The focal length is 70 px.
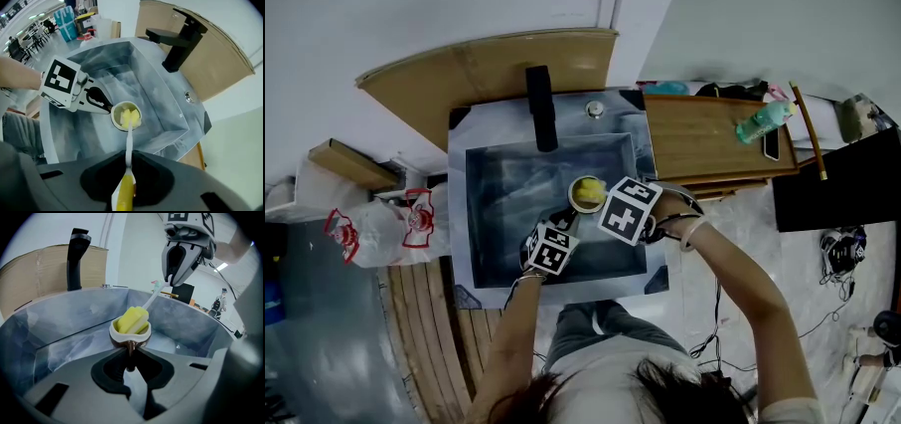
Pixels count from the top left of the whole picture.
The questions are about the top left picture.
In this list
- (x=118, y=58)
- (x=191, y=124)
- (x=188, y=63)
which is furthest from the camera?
(x=118, y=58)

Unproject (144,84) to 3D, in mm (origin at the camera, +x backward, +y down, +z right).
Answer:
(-317, -94, 58)

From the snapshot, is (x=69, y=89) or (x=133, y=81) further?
(x=133, y=81)

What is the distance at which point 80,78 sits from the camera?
135 mm

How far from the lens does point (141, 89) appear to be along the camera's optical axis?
345mm

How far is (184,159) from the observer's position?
0.823 feet

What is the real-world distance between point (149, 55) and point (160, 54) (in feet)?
0.180

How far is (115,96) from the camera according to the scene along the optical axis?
12.38 inches

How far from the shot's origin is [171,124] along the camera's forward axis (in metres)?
0.229

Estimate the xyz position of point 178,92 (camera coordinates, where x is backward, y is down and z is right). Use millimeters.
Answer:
(-202, -44, 143)

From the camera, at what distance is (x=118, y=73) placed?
0.364 metres

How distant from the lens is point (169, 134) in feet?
0.703

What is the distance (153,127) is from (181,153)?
155 millimetres

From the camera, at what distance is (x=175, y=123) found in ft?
0.688

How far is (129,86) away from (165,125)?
232 millimetres

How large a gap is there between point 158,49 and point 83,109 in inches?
14.47

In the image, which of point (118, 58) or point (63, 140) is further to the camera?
point (118, 58)

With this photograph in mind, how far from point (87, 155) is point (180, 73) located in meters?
0.451

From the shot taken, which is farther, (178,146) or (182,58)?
(182,58)

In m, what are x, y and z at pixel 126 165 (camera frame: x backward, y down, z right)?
(-0.089, 0.090, -0.007)

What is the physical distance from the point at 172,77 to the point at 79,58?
370 millimetres

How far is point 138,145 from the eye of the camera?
0.247m

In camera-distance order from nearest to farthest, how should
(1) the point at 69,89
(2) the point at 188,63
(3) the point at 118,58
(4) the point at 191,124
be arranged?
(1) the point at 69,89
(4) the point at 191,124
(2) the point at 188,63
(3) the point at 118,58
